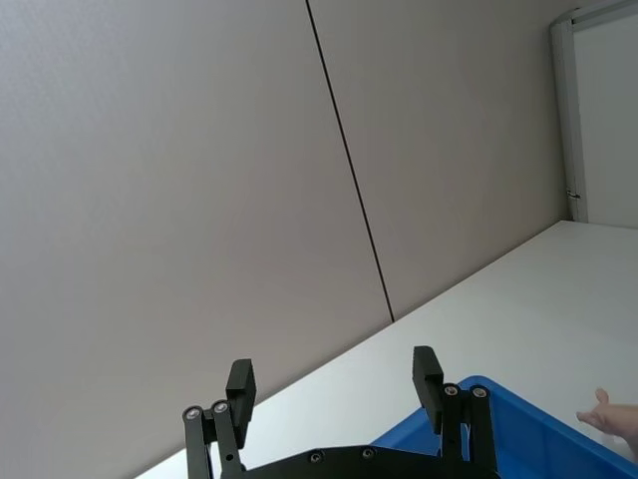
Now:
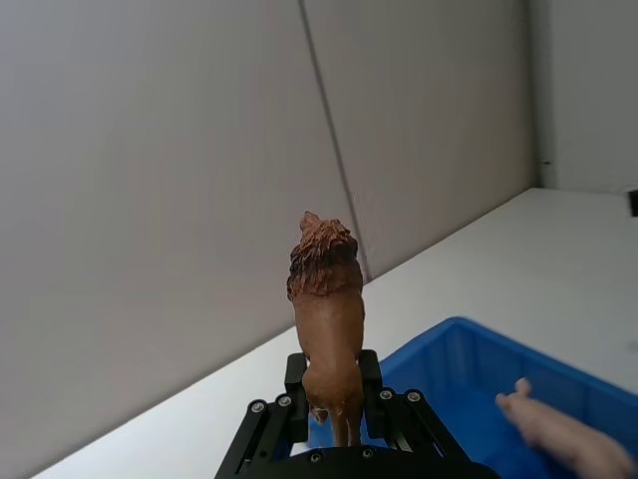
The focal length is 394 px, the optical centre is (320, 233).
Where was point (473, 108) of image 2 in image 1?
[496, 145]
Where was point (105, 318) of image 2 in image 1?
[138, 367]
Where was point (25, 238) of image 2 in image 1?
[67, 295]
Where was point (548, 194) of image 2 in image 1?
[580, 228]
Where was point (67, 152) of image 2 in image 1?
[105, 214]
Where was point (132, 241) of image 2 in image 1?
[163, 294]
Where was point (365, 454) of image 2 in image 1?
on the gripper
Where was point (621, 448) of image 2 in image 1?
out of view
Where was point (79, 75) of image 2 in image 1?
[116, 144]
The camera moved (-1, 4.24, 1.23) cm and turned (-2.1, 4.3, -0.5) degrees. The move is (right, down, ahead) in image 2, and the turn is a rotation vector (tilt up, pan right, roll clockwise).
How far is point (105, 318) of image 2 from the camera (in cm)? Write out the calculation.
Same point in image 1: (138, 367)
Lens distortion: small
Corrected for the turn = (138, 367) rotated by (2.1, -4.3, 0.5) degrees = (102, 354)
Shift in y = 354 - 318 = 36 px
Pixels from centre = 354 - 233 = 121 px
Depth = (focal length * move down - pixels from centre * move ahead) / shift = (394 * 4.24 - 121 * 1.23) / 36 = (1670.56 - 148.83) / 36 = 1521.73 / 36 = 42.3 cm
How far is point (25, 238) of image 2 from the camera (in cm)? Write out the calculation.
Same point in image 1: (67, 295)
Lens distortion: small
Corrected for the turn = (67, 295) rotated by (2.1, -4.3, 0.5) degrees = (24, 281)
Shift in y = 281 - 238 = 43 px
Pixels from centre = 281 - 233 = 48 px
Depth = (focal length * move down - pixels from centre * move ahead) / shift = (394 * 4.24 - 48 * 1.23) / 43 = (1670.56 - 59.04) / 43 = 1611.52 / 43 = 37.5 cm
